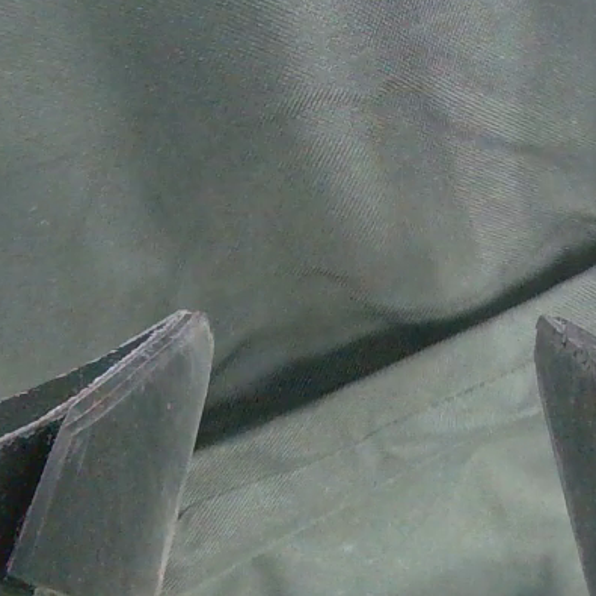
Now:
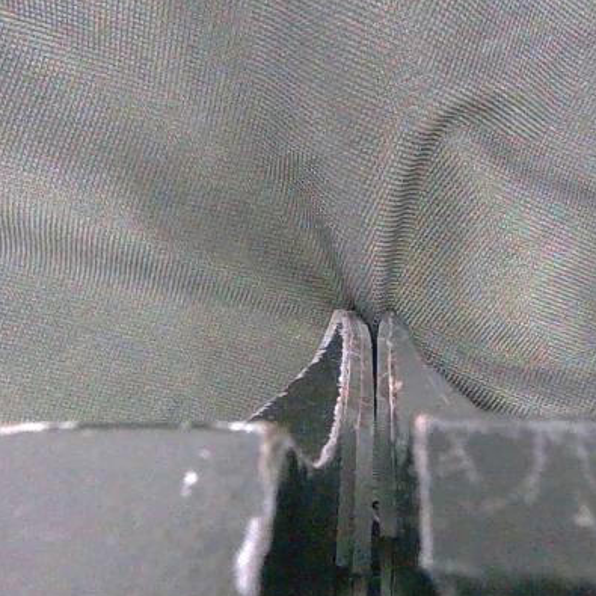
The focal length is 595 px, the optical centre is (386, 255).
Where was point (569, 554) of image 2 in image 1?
on the gripper
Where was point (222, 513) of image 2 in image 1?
on the gripper
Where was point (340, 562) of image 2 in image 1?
on the gripper
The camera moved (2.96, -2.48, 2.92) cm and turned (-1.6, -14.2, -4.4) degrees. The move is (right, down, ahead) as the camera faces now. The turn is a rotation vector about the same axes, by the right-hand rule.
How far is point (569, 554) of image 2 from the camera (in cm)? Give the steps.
Match in image 1: it moves with the camera, so can't triangulate
Depth by eye: about 3.0 cm
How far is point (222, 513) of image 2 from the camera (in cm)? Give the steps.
Match in image 1: it moves with the camera, so can't triangulate
Depth by eye: about 3.1 cm
